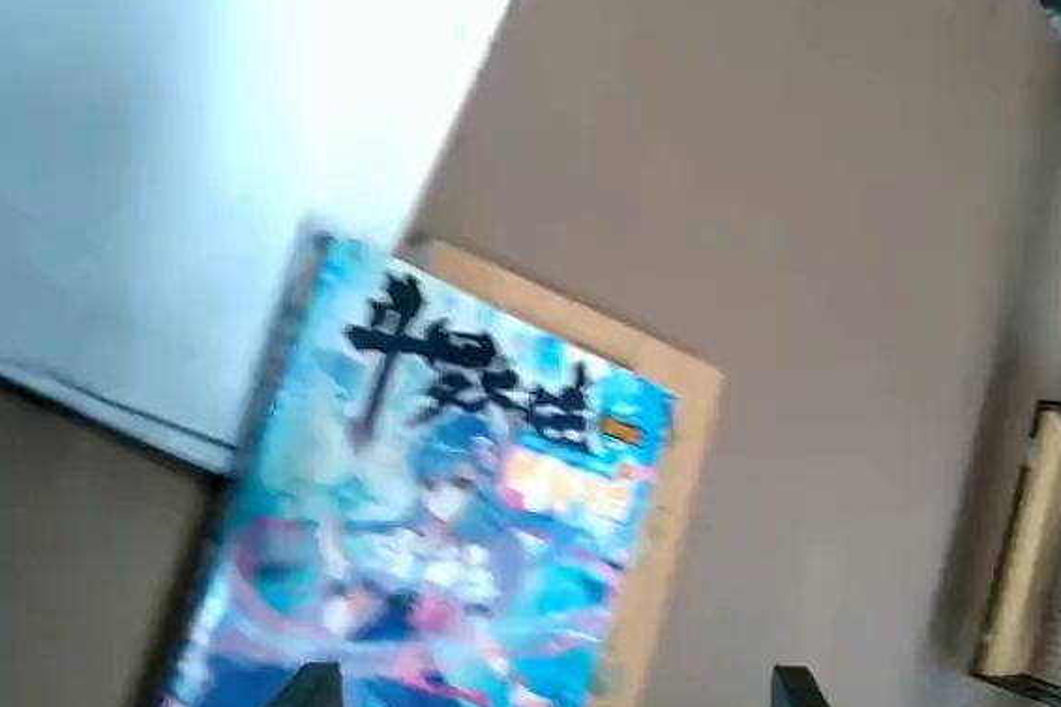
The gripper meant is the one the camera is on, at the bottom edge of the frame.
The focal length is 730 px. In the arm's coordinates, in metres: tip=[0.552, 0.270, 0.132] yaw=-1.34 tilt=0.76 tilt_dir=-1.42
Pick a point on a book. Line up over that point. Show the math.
Book: pixel (417, 589)
Where the gripper would land: (370, 565)
Offset right in the image ~ 0.016 m
Offset up in the image ~ -0.012 m
Image right, in the arm's axes = (cos(yaw), sin(yaw)) = (cos(-1.34), sin(-1.34)) = (0.229, -0.973)
Image up, in the arm's axes = (-sin(yaw), cos(yaw)) = (0.973, 0.229)
Move = offset right * image right + offset up * image up = 0.016 * (0.229, -0.973) + (-0.012) * (0.973, 0.229) = (-0.008, -0.018) m
New position = tip + move = (0.552, 0.270) + (-0.008, -0.018) = (0.544, 0.252) m
Distance to move = sqrt((-0.008)**2 + (-0.018)**2) = 0.01970 m
Lined up before moving (within 0.02 m)? 0.01970 < 0.02, so yes
